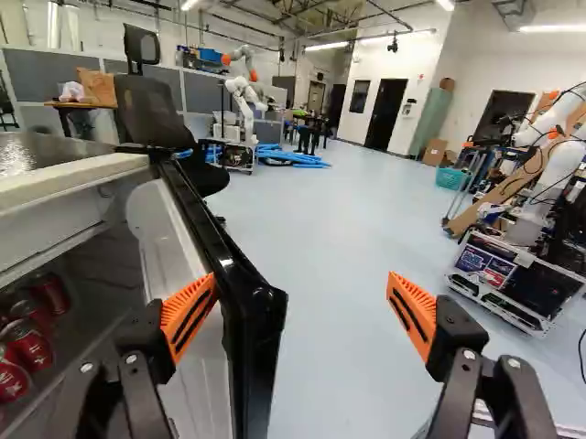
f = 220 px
Q1. Estimate the distance between the camera and the teal basket at column 451, row 178.
A1. 396 centimeters

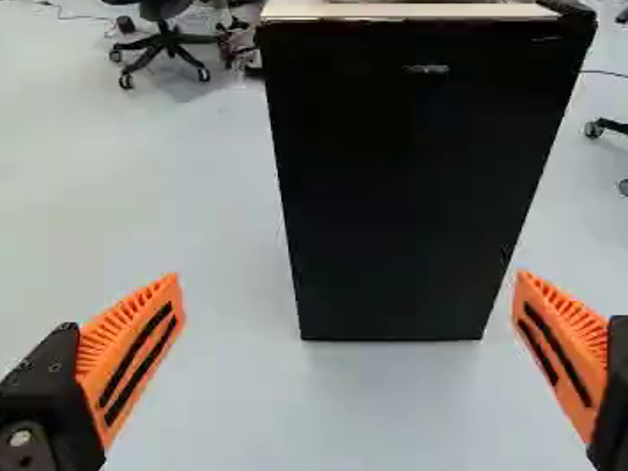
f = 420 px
Q2. Estimate the distance between the camera and the black fridge at column 420, row 174.
A2. 71 centimeters

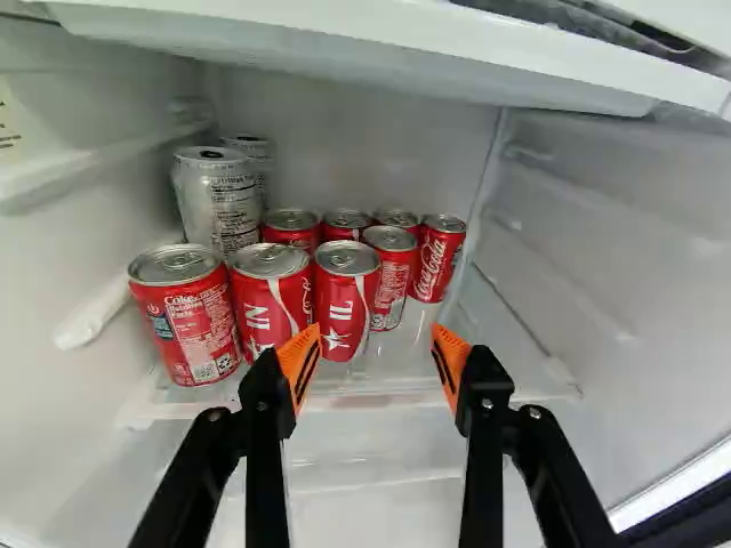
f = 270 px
Q3. Estimate the distance between the camera and the surface at column 647, row 240.
A3. 21 centimeters

